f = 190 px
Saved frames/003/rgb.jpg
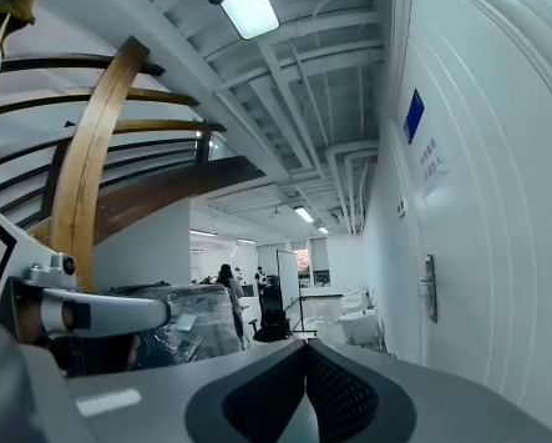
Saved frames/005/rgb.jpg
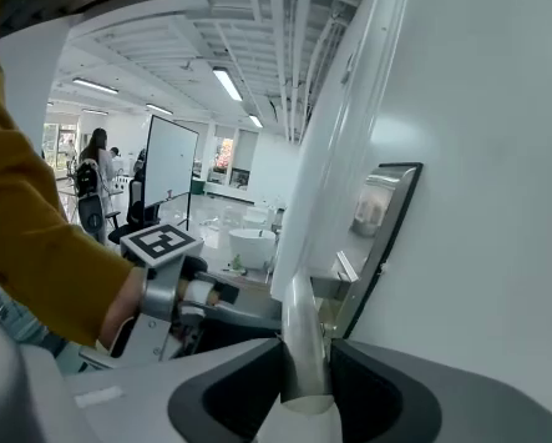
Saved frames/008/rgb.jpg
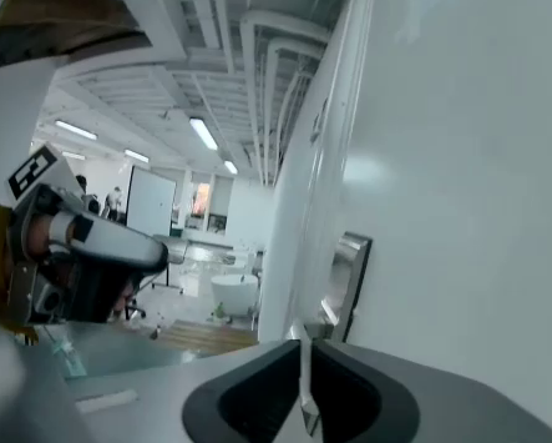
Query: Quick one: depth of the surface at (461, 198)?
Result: 0.08 m.
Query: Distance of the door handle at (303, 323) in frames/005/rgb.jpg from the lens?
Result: 0.10 m.
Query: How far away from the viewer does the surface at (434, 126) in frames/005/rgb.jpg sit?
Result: 0.10 m.
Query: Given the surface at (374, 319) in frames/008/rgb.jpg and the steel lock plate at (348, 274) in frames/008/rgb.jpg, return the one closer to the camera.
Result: The surface at (374, 319) in frames/008/rgb.jpg.
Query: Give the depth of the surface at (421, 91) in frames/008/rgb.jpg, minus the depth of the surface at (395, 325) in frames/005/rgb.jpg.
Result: 0.04 m.
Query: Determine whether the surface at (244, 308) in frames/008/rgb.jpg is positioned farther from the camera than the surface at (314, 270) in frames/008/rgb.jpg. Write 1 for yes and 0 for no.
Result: 1
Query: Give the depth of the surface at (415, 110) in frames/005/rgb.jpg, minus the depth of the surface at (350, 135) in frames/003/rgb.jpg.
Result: -1.85 m.
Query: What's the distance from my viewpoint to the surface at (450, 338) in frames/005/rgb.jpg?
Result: 0.05 m.
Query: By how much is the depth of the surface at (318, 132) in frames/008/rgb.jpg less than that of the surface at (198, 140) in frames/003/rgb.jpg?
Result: 2.72 m.
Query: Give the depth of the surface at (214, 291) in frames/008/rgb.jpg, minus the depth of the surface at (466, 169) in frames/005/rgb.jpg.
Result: 2.23 m.
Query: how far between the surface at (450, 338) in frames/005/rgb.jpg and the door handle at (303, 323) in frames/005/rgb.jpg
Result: 0.08 m.
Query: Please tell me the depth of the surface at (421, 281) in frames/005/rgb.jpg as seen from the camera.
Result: 0.08 m.
